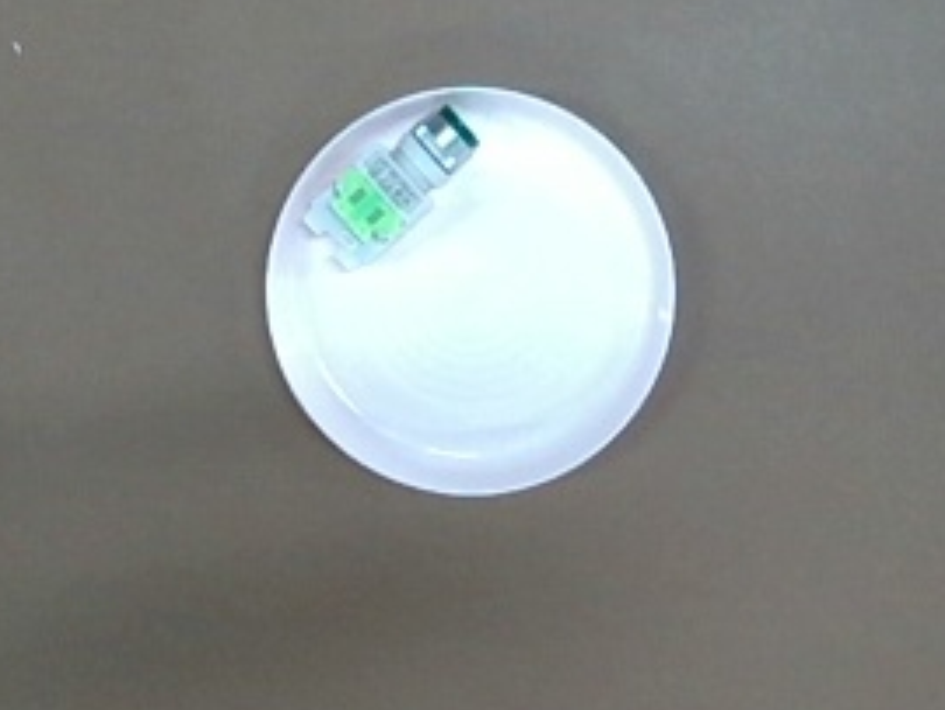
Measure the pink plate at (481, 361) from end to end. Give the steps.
Actual size: about 18.6 cm
Opposite edges: (325, 437), (615, 147)
Apparent size = sqrt((615 - 325)^2 + (437 - 147)^2) = 410 px
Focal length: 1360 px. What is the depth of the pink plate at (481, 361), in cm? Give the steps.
Depth = focal length * actual size / apparent size = 1360 * 18.6 / 410 = 61.7 cm
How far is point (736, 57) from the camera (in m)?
0.614
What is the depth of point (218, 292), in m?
0.630
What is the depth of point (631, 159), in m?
0.620
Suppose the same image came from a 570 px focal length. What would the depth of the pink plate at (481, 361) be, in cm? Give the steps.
Depth = focal length * actual size / apparent size = 570 * 18.6 / 410 = 25.9 cm
